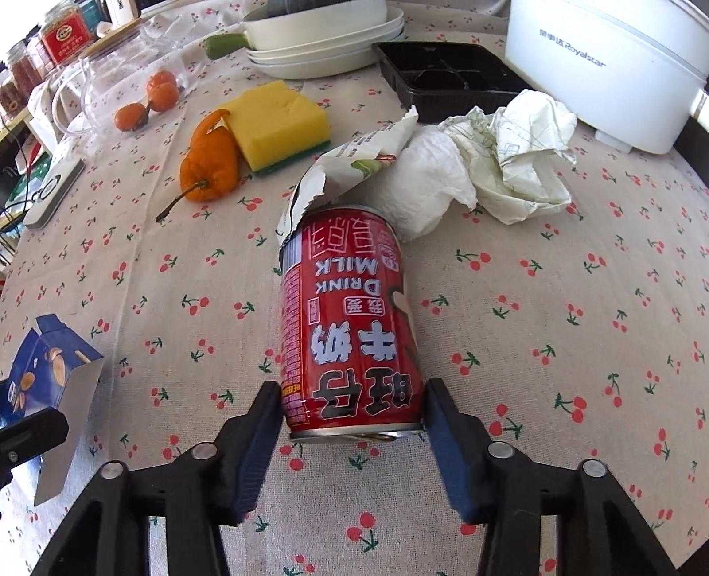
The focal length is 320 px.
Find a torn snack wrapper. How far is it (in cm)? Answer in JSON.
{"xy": [355, 164], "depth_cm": 12.6}
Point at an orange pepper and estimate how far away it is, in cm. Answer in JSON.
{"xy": [208, 164], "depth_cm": 18.2}
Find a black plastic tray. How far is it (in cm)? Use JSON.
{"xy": [448, 80], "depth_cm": 20.9}
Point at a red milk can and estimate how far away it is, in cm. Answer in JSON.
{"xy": [352, 328], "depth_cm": 9.8}
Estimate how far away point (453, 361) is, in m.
0.13
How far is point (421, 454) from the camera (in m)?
0.12
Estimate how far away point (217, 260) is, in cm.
17.5
